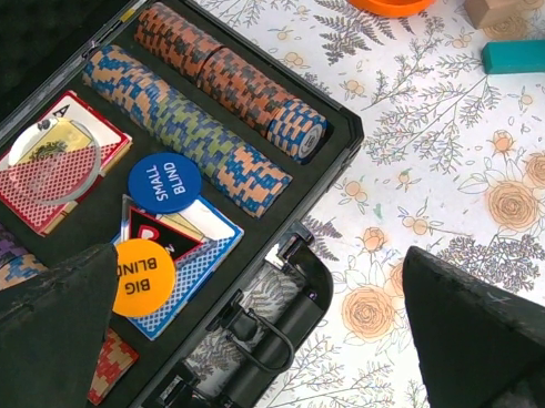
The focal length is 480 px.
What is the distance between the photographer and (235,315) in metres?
0.314

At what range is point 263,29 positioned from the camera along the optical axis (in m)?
0.433

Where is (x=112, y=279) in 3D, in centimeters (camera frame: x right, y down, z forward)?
(-4.9, 2.3, 14.5)

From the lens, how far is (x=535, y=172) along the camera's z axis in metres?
0.393

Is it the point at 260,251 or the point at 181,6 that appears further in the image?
the point at 181,6

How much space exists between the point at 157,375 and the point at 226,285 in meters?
0.071

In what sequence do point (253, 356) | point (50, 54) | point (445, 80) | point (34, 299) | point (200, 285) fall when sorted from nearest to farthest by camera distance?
1. point (34, 299)
2. point (200, 285)
3. point (253, 356)
4. point (50, 54)
5. point (445, 80)

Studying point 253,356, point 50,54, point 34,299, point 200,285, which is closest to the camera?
point 34,299

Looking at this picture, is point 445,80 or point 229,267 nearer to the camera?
point 229,267

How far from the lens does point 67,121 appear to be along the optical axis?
1.114ft

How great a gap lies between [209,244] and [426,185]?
0.620 ft

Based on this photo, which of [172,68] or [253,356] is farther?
[172,68]

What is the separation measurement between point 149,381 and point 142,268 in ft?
0.237

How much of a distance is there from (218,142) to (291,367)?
0.172m

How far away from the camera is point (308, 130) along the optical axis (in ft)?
1.099

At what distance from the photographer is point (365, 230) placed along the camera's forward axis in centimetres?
38.1

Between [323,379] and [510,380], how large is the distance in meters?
0.283

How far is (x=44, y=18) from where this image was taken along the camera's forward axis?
1.131 feet

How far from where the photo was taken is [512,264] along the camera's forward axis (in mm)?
372

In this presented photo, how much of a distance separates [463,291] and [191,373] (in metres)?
0.241

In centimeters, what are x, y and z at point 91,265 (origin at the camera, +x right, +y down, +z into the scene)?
(-4.8, 1.6, 12.7)

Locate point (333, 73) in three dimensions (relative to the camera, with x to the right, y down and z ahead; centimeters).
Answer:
(5.4, -11.5, 42.0)

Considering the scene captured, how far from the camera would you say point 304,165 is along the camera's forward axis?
339 millimetres
